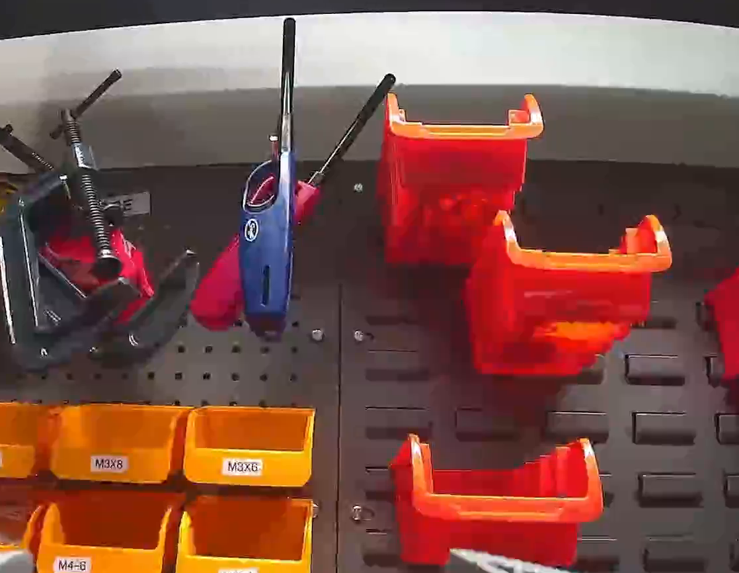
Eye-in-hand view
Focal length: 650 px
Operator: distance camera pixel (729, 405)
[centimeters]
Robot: Maybe 55.6 centimeters.
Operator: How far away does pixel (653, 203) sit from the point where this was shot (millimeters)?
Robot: Close to 639 millimeters.
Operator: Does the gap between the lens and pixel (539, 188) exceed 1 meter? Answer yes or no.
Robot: No.
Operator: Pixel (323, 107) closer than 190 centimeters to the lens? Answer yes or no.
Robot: Yes.
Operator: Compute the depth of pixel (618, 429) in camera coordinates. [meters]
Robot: That's 0.542 meters.
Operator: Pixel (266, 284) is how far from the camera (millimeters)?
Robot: I'd say 439 millimeters.
